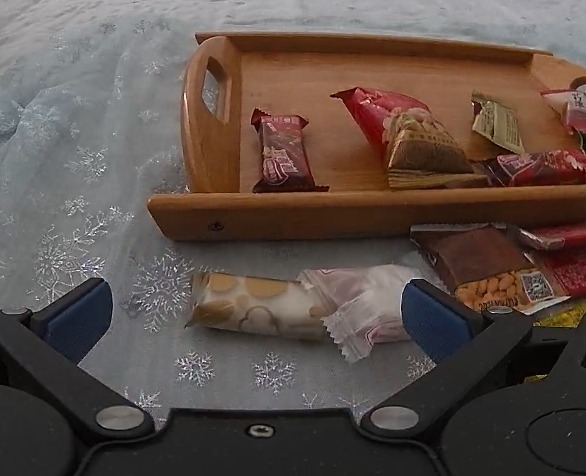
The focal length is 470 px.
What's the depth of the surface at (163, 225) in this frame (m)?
That's 0.220 metres.

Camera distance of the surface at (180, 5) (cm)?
That's 55.8 centimetres.

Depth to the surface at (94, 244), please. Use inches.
Close to 8.4 inches.

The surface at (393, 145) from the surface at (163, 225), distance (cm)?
Just about 12.5 centimetres.

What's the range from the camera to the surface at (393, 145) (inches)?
The surface at (393, 145) sits about 9.5 inches away.

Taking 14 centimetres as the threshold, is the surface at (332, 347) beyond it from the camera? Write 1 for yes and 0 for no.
1

